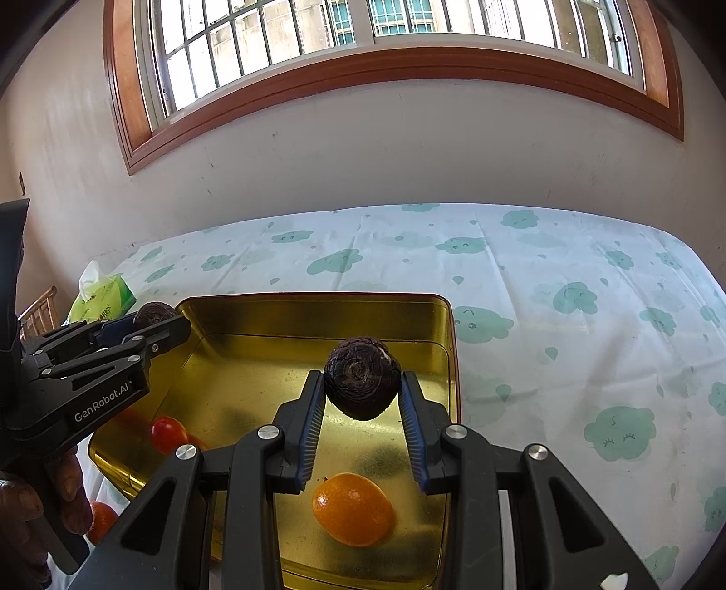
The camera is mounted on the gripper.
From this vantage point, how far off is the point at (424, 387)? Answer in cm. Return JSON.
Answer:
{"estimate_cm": 18.2}
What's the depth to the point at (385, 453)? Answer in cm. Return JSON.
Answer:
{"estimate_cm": 15.3}
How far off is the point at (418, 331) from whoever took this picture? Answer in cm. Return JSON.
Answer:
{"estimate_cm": 20.1}
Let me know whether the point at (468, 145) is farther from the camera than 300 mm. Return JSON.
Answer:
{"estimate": true}
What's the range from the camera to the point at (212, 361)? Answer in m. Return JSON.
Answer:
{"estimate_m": 0.230}
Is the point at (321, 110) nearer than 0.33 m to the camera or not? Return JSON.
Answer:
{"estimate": false}
